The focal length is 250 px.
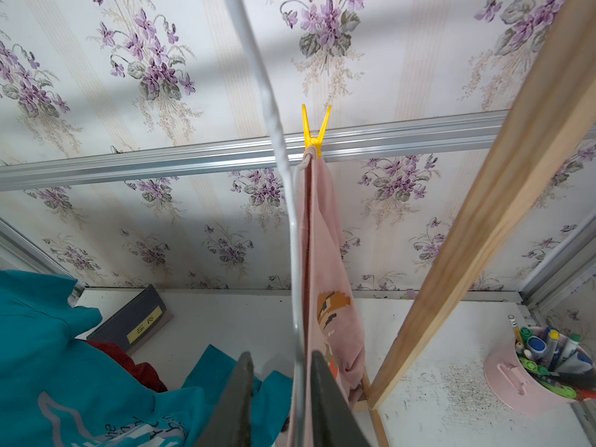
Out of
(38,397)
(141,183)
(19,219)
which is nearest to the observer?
(38,397)

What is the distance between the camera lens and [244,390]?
0.252 ft

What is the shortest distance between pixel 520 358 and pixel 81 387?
61.1 cm

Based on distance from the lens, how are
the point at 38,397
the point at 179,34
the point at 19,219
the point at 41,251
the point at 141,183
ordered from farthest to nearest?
the point at 41,251
the point at 19,219
the point at 141,183
the point at 179,34
the point at 38,397

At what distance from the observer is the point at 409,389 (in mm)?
486

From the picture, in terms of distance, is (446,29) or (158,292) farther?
(158,292)

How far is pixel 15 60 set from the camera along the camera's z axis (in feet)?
1.026

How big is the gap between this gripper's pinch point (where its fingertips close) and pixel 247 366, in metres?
0.015

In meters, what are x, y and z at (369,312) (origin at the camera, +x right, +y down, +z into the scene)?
(0.160, 0.188, 0.587)

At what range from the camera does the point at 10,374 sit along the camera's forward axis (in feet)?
0.691

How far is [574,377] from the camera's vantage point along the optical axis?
1.228 feet

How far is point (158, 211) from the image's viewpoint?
505 millimetres

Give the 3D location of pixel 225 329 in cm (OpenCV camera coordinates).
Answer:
(-17.4, 23.5, 58.4)

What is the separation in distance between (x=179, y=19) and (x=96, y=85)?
16.2cm

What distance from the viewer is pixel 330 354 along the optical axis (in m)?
0.304

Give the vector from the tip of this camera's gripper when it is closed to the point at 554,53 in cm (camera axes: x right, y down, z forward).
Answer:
(10.0, -10.8, 0.4)

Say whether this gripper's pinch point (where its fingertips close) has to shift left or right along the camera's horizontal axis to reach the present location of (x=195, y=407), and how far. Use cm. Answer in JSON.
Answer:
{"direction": "left", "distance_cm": 13.7}

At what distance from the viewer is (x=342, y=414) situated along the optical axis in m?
0.067

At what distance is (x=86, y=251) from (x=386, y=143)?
2.401 ft

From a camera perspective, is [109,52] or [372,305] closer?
[109,52]

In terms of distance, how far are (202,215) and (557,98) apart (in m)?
0.507

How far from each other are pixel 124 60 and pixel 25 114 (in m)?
0.211

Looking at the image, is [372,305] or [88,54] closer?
[88,54]

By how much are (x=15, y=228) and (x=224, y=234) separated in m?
0.518

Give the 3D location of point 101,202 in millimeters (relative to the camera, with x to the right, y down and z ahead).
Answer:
(-411, -40, 492)

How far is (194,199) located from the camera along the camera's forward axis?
1.582 feet

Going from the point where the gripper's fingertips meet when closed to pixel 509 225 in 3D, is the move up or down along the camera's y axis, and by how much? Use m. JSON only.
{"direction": "up", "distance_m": 0.049}
